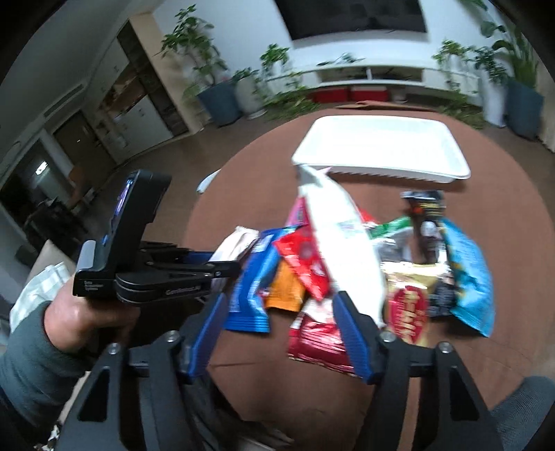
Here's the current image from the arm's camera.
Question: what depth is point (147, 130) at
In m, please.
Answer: 2.932m

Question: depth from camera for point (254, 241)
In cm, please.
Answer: 27.4cm

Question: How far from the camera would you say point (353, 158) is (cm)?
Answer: 34.2cm

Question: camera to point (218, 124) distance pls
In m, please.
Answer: 2.481m

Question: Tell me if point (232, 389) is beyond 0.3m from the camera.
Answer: no

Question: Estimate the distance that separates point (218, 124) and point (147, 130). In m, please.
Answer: 1.687m

